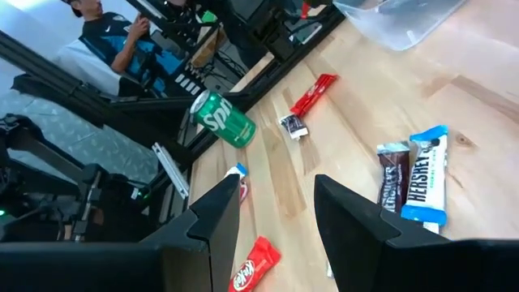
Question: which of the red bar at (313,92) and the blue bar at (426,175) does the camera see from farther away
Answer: The red bar

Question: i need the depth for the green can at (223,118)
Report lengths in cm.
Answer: About 47.9 centimetres

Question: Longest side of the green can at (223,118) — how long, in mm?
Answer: About 131 millimetres

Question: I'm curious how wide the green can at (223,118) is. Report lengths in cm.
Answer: About 6.2 centimetres

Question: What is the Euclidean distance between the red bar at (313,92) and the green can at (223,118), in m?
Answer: About 0.164 metres

